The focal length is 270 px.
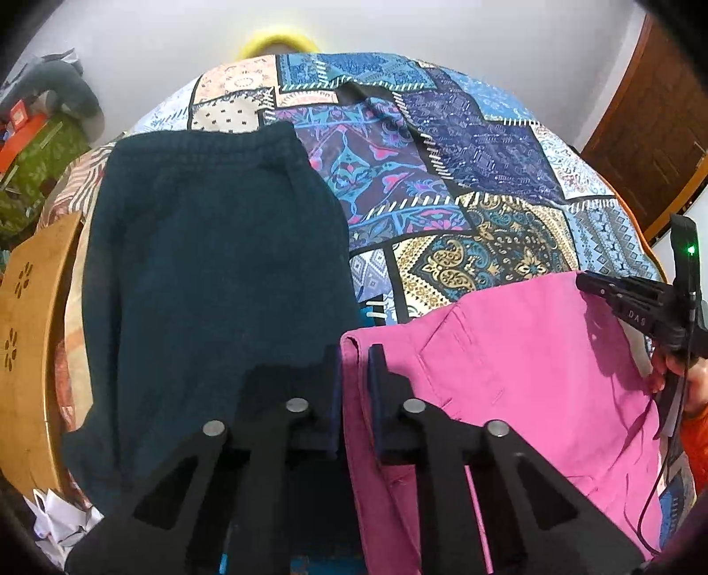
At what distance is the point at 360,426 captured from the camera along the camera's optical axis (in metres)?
0.11

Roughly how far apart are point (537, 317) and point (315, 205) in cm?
17.5

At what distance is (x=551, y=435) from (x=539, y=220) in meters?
0.20

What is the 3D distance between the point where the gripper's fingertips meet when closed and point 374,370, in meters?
0.03

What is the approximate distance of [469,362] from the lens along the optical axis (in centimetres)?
13.6

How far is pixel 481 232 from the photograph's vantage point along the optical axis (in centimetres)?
20.3

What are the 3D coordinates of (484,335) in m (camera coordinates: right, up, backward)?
(0.077, -0.030, -0.147)

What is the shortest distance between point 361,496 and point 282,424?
63mm

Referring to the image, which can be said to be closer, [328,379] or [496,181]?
[328,379]

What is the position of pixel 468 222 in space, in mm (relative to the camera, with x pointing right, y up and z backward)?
(94, 52, -208)

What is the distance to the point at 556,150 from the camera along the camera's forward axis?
0.30 meters

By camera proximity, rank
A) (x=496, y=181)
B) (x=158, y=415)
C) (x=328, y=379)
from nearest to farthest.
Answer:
(x=328, y=379), (x=158, y=415), (x=496, y=181)

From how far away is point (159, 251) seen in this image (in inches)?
5.85

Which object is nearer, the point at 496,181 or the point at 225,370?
the point at 225,370

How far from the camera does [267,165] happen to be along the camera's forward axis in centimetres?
17.9

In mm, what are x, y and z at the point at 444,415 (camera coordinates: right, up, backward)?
(26, -39, -71)

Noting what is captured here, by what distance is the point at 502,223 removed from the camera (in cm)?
20.7

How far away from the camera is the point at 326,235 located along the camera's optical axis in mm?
165

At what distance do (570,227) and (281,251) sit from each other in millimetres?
316

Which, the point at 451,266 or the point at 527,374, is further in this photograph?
the point at 451,266

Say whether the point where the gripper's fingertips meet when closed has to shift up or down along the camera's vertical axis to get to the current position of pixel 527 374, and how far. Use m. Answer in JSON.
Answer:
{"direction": "down", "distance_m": 0.022}

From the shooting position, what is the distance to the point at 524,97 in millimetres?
1089

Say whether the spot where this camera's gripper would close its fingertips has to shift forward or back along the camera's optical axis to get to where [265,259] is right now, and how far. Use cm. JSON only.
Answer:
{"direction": "forward", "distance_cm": 2.5}

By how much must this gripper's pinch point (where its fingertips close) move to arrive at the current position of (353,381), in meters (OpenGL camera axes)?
(0.000, -0.009, 0.013)

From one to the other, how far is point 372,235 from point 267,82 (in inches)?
12.33

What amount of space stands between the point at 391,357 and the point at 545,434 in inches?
4.65

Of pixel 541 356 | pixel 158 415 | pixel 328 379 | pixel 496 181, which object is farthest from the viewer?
pixel 496 181
